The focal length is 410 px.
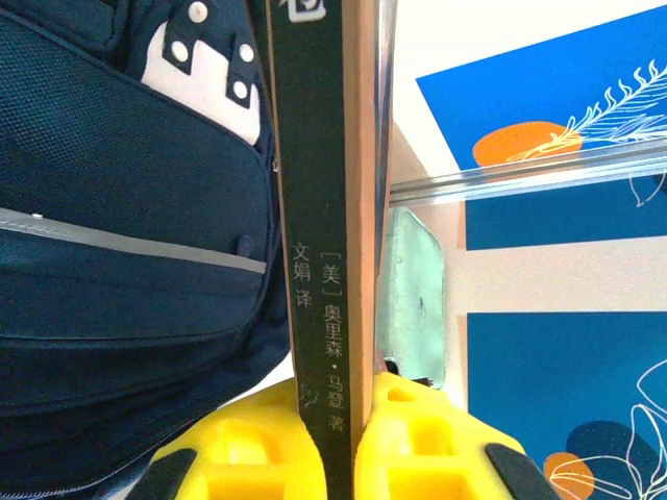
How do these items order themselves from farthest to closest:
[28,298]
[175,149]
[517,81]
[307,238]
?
[517,81], [175,149], [28,298], [307,238]

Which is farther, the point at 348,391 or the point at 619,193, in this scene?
the point at 619,193

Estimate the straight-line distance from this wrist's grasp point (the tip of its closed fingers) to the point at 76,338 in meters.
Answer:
0.169

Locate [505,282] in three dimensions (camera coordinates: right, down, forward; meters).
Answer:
(0.286, 0.056, 0.681)

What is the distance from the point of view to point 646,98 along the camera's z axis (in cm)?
52.6

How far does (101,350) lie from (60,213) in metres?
0.074

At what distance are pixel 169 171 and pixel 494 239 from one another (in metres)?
0.592

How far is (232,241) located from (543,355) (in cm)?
53.4

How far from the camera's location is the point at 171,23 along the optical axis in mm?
275

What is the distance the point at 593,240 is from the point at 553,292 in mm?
102

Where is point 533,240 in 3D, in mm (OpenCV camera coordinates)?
(332, -15, 680)

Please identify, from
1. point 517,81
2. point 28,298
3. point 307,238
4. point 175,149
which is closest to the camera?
point 307,238

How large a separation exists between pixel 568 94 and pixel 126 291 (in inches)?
22.36

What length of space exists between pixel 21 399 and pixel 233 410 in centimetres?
16.8

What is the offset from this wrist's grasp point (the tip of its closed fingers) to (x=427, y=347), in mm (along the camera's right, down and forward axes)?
(138, 111, 514)

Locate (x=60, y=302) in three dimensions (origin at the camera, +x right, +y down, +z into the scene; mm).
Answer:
(-133, 26, 197)

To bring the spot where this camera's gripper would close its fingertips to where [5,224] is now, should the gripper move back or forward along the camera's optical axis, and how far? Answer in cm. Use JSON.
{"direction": "forward", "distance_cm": 8.8}

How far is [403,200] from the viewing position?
0.806 m

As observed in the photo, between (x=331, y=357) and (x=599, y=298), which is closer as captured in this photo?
(x=331, y=357)

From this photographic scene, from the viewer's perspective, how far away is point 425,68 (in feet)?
1.684

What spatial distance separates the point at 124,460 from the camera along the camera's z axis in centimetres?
20.8

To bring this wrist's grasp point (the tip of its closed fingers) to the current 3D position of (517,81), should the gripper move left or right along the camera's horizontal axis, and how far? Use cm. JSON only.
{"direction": "right", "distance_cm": 23.3}

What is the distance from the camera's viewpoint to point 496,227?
716 millimetres

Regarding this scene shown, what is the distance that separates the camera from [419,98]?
0.569 meters

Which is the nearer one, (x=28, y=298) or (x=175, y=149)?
(x=28, y=298)

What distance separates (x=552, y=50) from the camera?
1.542 ft

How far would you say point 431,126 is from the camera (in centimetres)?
62.5
